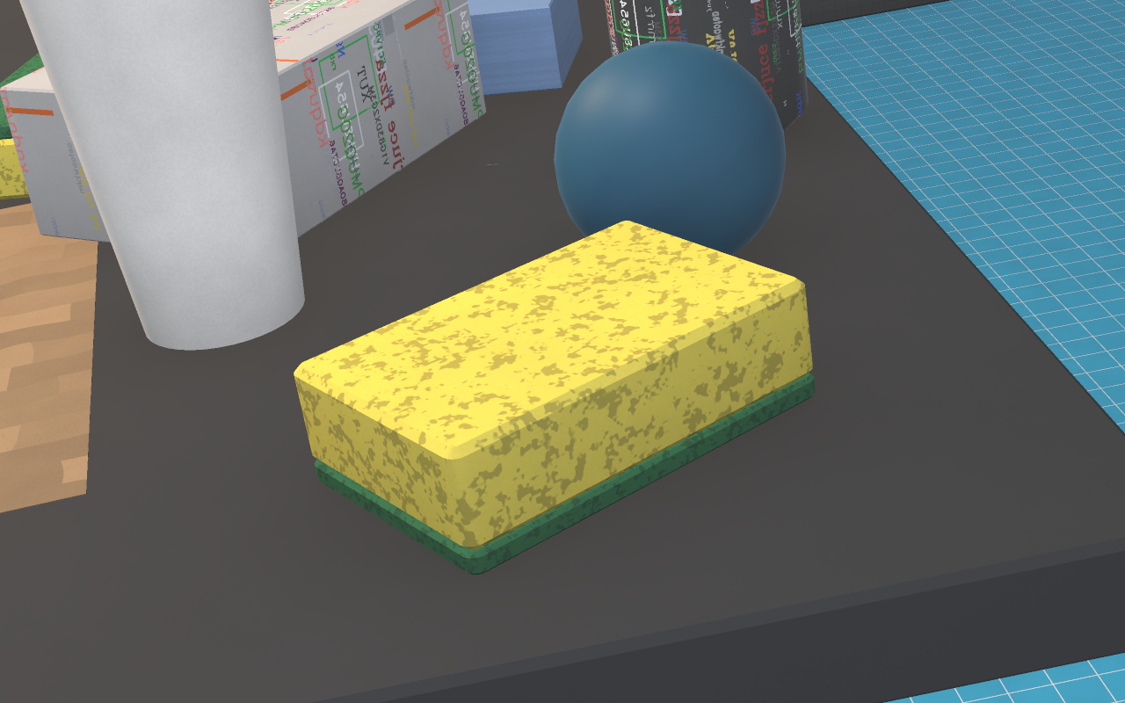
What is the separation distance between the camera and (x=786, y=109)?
637mm

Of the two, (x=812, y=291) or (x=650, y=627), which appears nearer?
(x=650, y=627)

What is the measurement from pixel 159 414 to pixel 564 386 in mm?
145

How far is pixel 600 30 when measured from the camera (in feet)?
2.584

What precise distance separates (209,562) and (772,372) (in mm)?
143

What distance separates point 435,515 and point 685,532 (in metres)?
0.057

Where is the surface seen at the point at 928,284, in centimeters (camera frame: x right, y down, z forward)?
(10.1, -1.9, 52.6)

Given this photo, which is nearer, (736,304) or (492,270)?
(736,304)

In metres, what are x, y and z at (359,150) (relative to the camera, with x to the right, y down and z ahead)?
(-0.069, -0.068, 0.646)

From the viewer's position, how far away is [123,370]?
1.807 feet

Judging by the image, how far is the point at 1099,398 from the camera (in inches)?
84.97

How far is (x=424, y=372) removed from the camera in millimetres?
447

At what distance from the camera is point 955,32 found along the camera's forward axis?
3.408 m

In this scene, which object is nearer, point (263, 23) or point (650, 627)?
point (650, 627)

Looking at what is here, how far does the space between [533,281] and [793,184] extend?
0.149 m

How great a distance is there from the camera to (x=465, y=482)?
1.356ft

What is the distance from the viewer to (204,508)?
1.542ft
